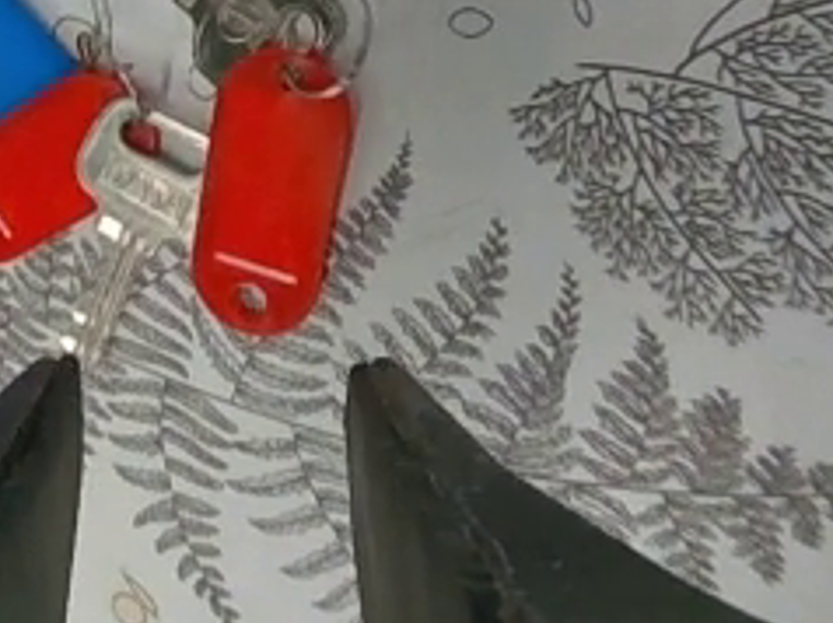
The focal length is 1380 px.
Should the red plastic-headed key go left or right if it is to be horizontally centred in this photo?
right
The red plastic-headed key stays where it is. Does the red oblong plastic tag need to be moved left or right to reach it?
left
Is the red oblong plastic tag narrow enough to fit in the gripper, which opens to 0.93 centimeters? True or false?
false
